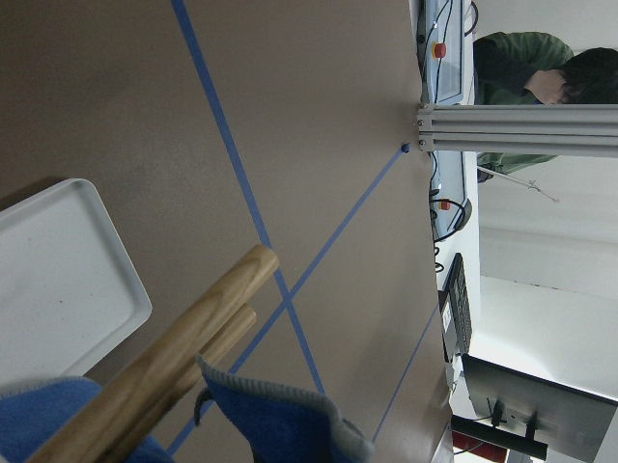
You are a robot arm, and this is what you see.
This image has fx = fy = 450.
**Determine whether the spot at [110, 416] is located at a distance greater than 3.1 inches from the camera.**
yes

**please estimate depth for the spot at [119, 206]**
about 28.6 centimeters

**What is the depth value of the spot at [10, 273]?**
about 23.6 centimeters

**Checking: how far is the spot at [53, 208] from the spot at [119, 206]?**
about 4.2 centimeters

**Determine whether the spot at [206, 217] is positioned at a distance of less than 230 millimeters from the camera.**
no

